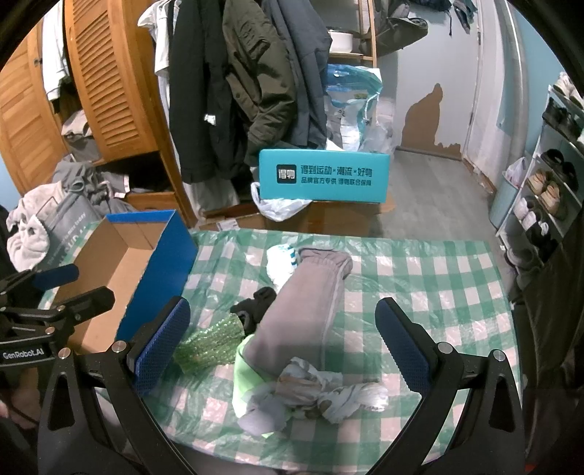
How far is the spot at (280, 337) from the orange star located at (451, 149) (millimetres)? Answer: not visible
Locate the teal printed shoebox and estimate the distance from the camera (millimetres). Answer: (323, 177), 555 millimeters
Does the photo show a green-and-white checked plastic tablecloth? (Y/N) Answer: Y
